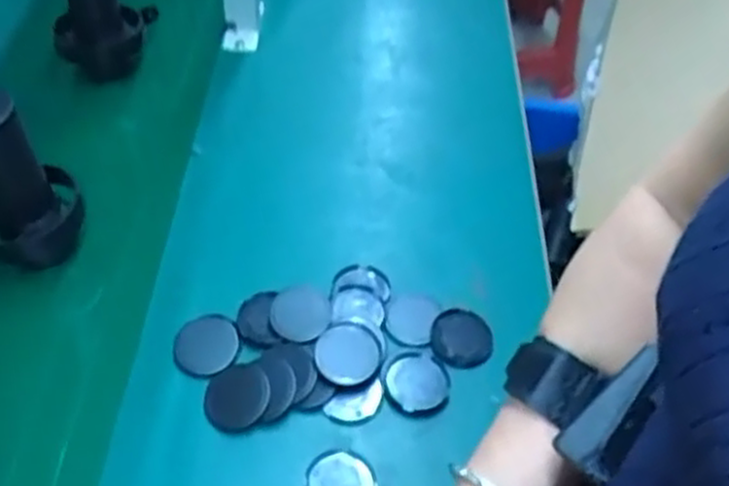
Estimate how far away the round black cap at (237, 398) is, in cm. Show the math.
Endpoints: (235, 365), (235, 432)
True size ≈ 5.2 cm
Apparent size = 432 - 365 = 67 px
Focal length ≈ 780 px
Distance from the camera = focal length × true size / apparent size = 780 × 5.2 / 67 = 60.5 cm
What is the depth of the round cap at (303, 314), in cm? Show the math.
Endpoints: (269, 315), (330, 315)
True size ≈ 5.1 cm
Apparent size = 330 - 269 = 61 px
Distance from the camera = focal length × true size / apparent size = 780 × 5.1 / 61 = 65.2 cm
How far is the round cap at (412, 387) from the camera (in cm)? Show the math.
Endpoints: (383, 383), (450, 383)
True size ≈ 5.2 cm
Apparent size = 450 - 383 = 67 px
Distance from the camera = focal length × true size / apparent size = 780 × 5.2 / 67 = 60.5 cm
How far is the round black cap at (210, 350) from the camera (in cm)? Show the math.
Endpoints: (173, 346), (240, 346)
True size ≈ 5.5 cm
Apparent size = 240 - 173 = 67 px
Distance from the camera = focal length × true size / apparent size = 780 × 5.5 / 67 = 64.0 cm
